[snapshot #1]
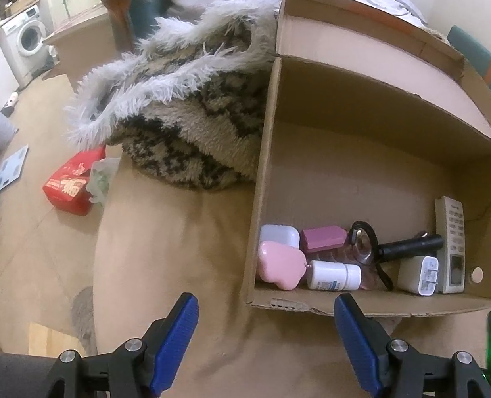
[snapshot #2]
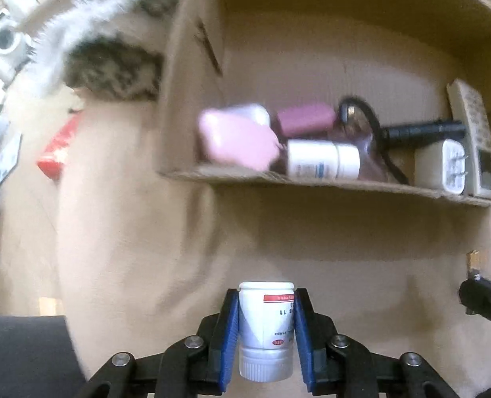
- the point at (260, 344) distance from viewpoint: 9.1 centimetres.
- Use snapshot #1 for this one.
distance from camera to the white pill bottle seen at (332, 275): 19.4 centimetres.
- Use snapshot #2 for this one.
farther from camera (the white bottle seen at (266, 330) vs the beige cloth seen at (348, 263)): The beige cloth.
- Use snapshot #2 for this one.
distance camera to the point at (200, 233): 16.3 centimetres.
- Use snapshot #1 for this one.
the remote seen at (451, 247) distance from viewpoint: 21.0 centimetres.
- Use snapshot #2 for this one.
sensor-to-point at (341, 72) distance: 18.4 centimetres.
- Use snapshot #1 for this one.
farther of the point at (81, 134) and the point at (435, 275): The point at (81, 134).
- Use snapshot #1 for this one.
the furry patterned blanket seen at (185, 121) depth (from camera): 22.8 centimetres.
